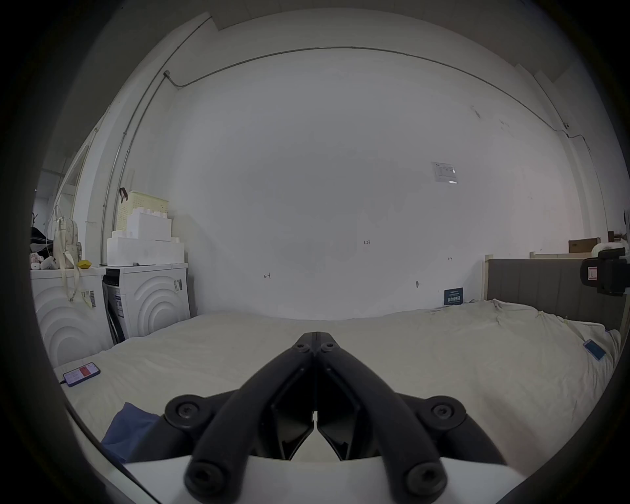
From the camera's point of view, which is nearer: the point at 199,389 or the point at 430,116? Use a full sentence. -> Between the point at 199,389 and the point at 430,116, the one that comes first in depth is the point at 199,389.
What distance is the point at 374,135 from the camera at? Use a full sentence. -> The range from the camera to the point at 374,135 is 44.5 in.
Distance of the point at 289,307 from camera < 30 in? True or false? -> false
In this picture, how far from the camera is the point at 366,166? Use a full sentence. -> Relative to the camera, the point at 366,166 sits at a depth of 44.6 in.
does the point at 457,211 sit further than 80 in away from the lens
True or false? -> false
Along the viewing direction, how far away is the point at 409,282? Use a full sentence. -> The scene depth at the point at 409,282 is 43.0 in.
